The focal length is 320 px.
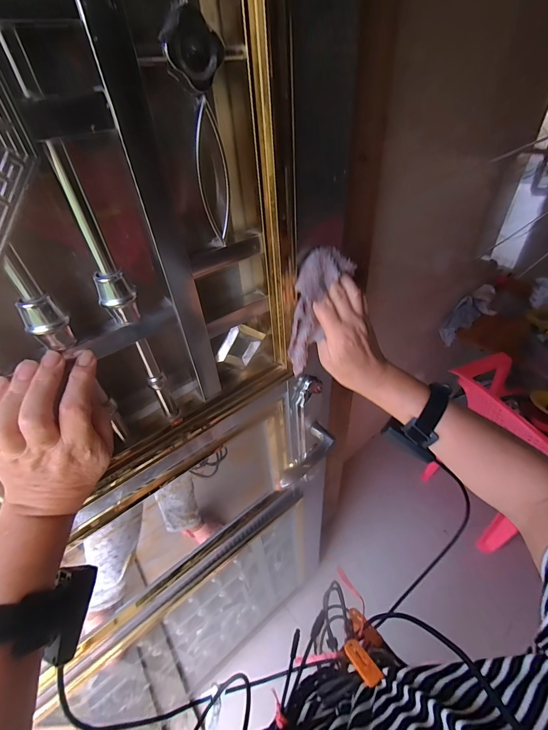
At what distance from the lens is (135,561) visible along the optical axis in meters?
1.286

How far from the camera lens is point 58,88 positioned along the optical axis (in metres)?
0.217

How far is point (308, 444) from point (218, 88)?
0.488 meters

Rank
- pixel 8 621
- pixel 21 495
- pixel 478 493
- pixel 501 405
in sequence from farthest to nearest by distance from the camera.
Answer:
pixel 501 405 > pixel 478 493 > pixel 21 495 > pixel 8 621

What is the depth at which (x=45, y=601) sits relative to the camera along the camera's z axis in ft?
0.852

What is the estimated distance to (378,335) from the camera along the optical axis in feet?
6.246

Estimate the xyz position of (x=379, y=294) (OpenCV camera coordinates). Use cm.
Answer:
(59.6, -40.1, 183.7)

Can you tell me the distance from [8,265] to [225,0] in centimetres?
24.3

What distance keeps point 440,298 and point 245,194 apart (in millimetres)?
1714

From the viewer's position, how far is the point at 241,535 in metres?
0.644

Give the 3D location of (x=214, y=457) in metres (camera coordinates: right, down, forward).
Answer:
(-0.161, 0.250, 0.873)

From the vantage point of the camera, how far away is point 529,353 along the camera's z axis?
4.168 feet

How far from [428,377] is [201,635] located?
1.651 m

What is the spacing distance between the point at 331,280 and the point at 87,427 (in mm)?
285

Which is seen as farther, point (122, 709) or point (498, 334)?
point (498, 334)

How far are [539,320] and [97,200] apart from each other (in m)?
1.562

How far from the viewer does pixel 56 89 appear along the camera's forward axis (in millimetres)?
216

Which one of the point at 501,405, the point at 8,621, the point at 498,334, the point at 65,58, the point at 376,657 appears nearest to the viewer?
the point at 65,58

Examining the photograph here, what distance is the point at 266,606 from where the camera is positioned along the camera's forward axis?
3.375ft

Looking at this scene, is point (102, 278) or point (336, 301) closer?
point (102, 278)

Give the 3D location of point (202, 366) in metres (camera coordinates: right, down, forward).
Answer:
(-0.081, 0.001, 0.368)

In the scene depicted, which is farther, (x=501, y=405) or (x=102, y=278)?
(x=501, y=405)

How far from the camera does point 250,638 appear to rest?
3.557 ft
